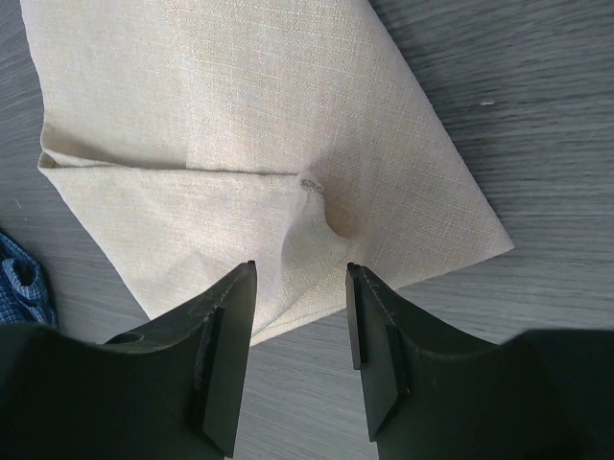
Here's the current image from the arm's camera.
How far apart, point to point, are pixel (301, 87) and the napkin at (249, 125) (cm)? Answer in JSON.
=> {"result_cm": 3.5}
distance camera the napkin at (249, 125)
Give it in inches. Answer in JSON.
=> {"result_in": 7.0}
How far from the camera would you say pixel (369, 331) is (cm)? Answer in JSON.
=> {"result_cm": 10.5}
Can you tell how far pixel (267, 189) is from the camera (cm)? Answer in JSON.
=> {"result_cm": 18.3}
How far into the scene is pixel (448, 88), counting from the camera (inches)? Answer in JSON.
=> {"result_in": 5.3}
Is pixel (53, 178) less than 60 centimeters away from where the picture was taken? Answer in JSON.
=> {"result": true}
